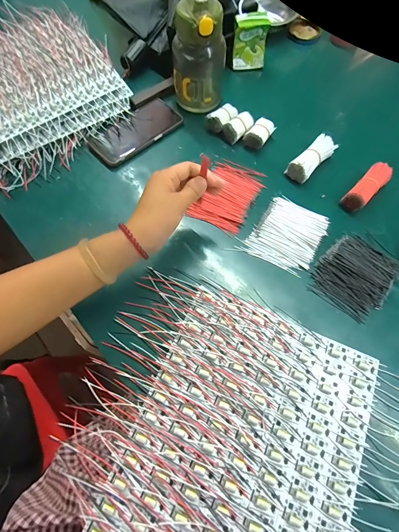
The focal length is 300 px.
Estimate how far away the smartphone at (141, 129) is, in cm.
53.3
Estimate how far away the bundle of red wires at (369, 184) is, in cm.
47.6
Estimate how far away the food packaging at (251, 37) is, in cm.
58.1
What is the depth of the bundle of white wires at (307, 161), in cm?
49.8
